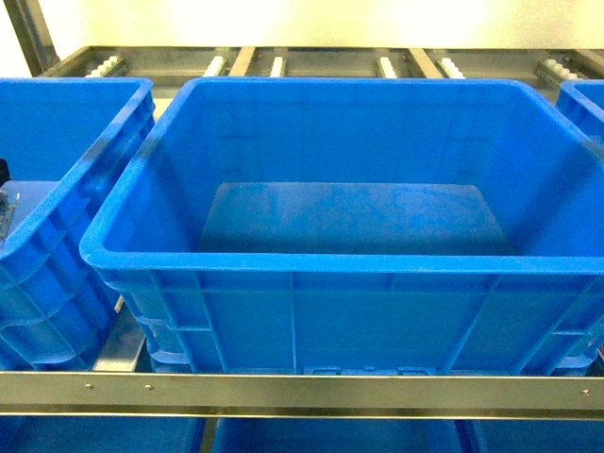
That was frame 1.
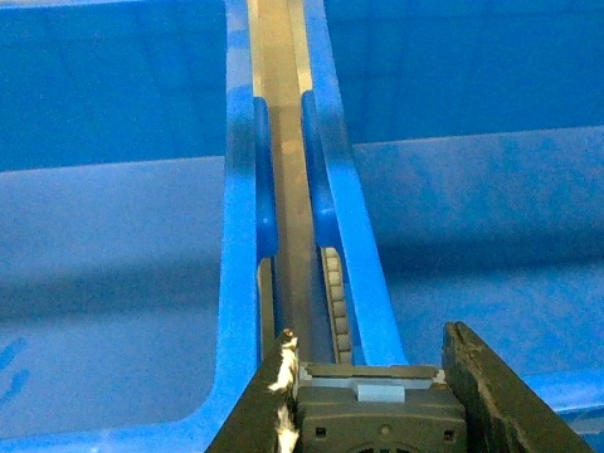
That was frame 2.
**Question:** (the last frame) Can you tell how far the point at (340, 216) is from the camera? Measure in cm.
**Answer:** About 22.9 cm from the camera.

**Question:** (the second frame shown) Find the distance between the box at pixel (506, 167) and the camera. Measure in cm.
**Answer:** The depth is 47.2 cm.

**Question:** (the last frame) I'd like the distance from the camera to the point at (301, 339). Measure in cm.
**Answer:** It's roughly 36.6 cm from the lens.

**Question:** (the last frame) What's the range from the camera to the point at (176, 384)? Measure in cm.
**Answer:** 35.7 cm from the camera.

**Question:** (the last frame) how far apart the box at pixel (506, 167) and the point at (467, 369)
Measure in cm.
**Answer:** Looks like 43.1 cm.

